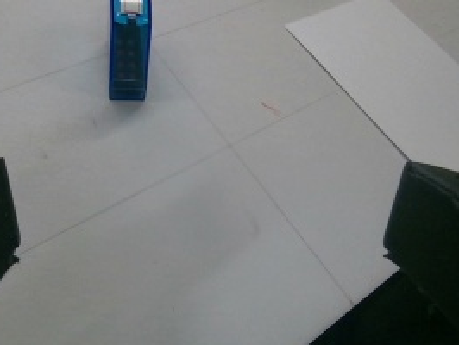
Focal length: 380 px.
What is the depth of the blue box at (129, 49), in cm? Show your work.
Actual span ~ 1.9 cm
Endpoints: (111, 49), (149, 50)
Span in pixels = sqrt((149 - 111)**2 + (50 - 49)**2) = 38 px
Distance = focal length * actual span / span in pixels = 380 * 1.9 / 38 = 19.0 cm
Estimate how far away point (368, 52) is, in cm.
26.8
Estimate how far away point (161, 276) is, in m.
0.18
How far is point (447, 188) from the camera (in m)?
0.07
